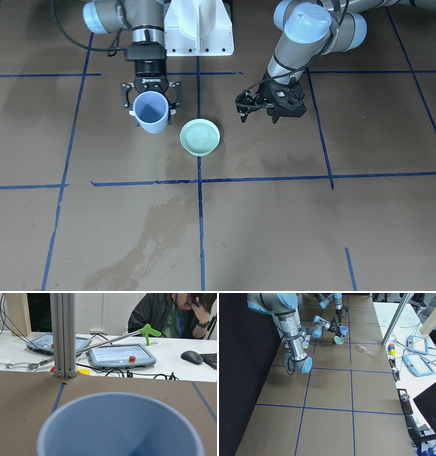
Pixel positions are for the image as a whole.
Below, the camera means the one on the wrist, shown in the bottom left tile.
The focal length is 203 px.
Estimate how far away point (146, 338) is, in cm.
123.2
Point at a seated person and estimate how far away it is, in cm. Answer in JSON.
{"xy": [181, 309], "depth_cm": 140.1}
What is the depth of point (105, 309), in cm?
237.5
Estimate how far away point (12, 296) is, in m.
1.110
